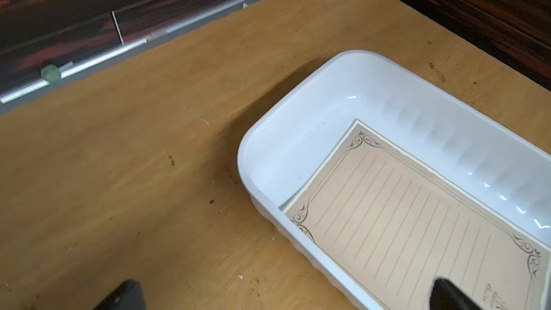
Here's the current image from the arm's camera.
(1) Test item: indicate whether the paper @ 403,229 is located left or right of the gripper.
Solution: right
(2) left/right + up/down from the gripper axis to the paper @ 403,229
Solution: 132 millimeters to the right; 154 millimeters down
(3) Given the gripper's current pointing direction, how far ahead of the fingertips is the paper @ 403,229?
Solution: 177 millimeters
